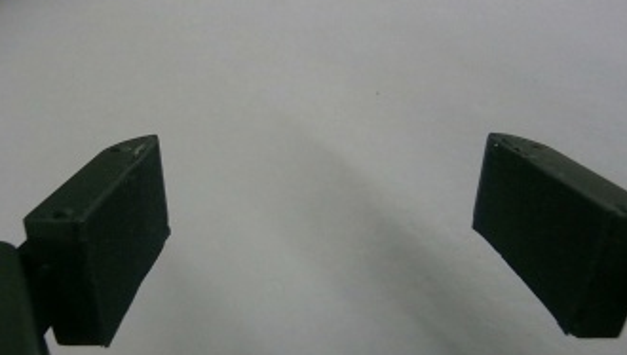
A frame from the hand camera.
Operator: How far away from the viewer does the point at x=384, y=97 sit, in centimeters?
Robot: ~17.5 cm.
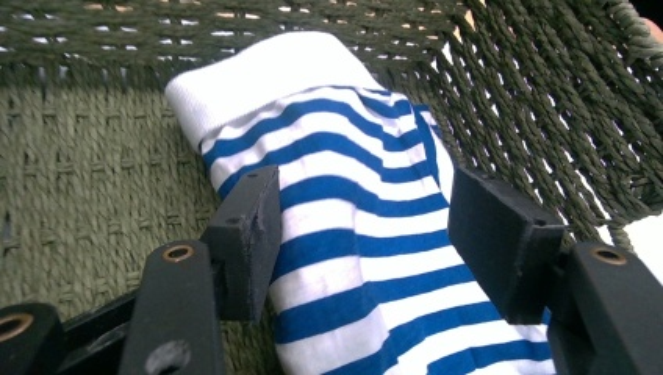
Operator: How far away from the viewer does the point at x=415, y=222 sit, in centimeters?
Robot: ~15.7 cm.
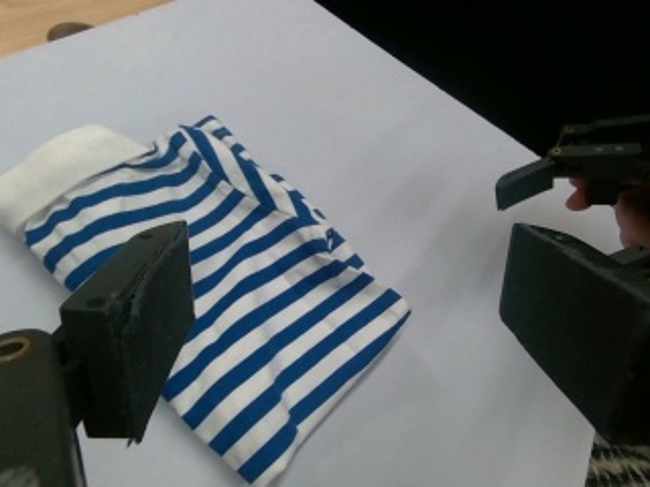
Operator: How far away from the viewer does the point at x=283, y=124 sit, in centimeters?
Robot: ~37.4 cm.
